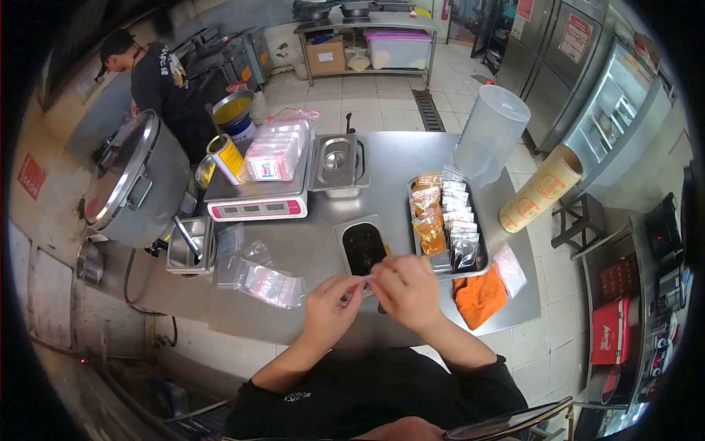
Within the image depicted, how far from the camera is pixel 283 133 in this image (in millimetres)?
581

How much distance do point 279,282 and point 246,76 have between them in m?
2.473

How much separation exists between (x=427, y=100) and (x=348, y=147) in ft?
6.727

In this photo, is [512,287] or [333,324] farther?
[512,287]

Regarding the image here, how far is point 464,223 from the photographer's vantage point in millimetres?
550

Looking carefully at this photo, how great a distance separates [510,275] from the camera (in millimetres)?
499

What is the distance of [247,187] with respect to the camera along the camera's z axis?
0.583 meters

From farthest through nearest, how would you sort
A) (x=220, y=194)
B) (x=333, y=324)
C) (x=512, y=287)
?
(x=220, y=194)
(x=512, y=287)
(x=333, y=324)

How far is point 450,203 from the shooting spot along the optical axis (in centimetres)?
59.3

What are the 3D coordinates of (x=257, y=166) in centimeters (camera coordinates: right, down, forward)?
(-25.4, -13.1, 53.9)

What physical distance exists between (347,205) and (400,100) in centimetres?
194.6

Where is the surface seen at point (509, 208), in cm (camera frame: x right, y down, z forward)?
(44.4, -2.6, 53.9)

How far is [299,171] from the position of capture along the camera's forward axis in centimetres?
58.6

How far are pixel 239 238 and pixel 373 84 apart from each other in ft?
7.674

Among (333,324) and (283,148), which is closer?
(333,324)

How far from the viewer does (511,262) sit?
0.512m

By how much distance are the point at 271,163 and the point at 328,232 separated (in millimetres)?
244

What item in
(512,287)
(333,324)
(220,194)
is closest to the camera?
(333,324)

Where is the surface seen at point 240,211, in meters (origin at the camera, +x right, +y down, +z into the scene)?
(-0.332, -0.017, 0.597)

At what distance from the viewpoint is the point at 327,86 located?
2.330 metres

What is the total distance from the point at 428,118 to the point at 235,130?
1.843 meters

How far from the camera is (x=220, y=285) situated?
54.6 centimetres
